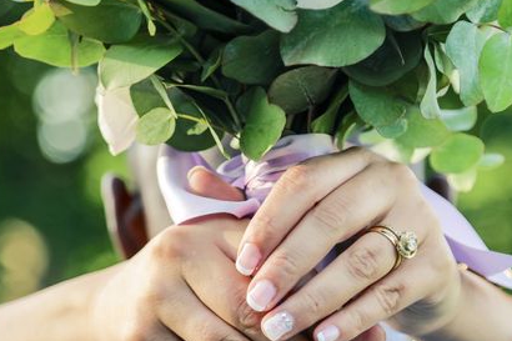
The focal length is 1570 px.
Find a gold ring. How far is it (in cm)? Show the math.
Location: (398, 242)
Endpoints: (372, 226), (413, 255)
Size in pixels = √((413 − 372)² + (255 − 226)²) = 50 px
Physical size ≈ 2.0 cm
Distance from the camera = focal length × physical size ÷ size in pixels = 1570 × 2.0 ÷ 50 = 62.8 cm
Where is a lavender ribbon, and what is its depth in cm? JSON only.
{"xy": [266, 179], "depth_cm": 64.6}
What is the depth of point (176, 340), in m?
0.623
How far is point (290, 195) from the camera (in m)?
0.613
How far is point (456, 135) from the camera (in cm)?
71.4
